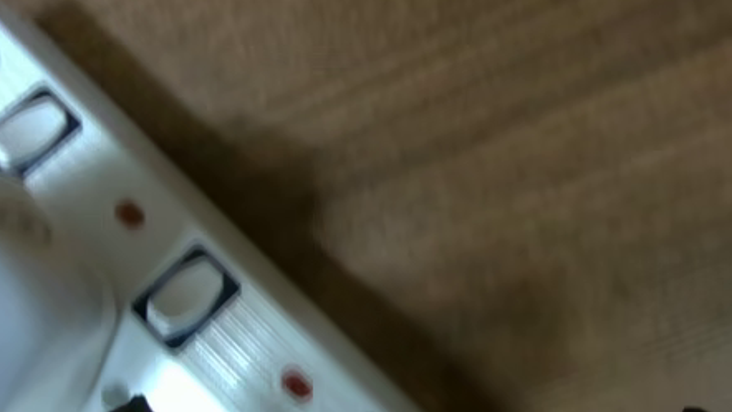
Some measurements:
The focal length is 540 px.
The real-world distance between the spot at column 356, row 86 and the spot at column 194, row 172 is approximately 0.05 meters.
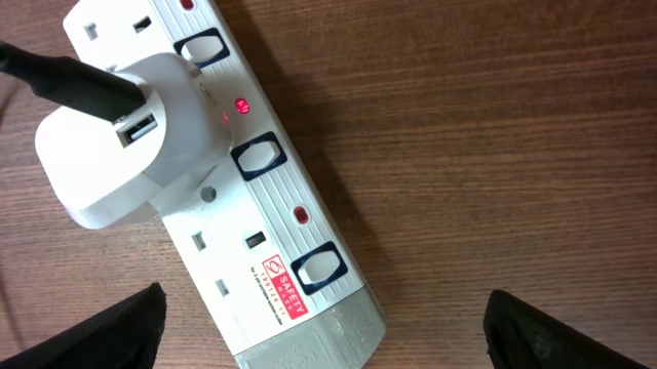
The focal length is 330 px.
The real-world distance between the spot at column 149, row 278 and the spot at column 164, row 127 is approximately 0.10 meters.
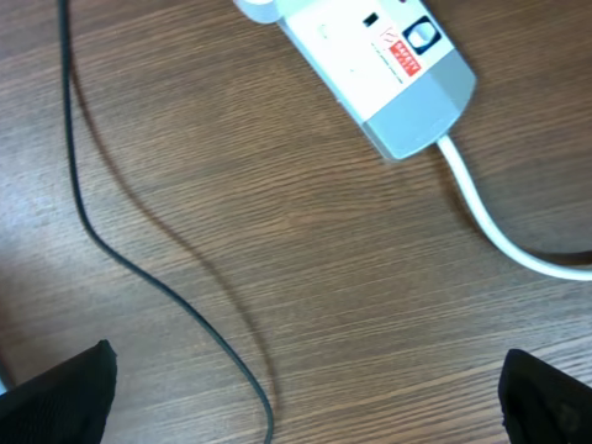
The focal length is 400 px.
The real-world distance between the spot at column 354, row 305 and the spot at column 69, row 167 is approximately 0.20 meters.
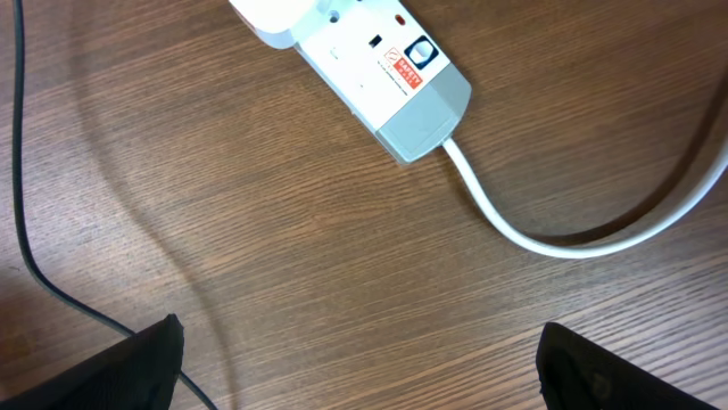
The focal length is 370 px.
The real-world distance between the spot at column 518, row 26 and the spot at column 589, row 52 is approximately 0.05 meters.
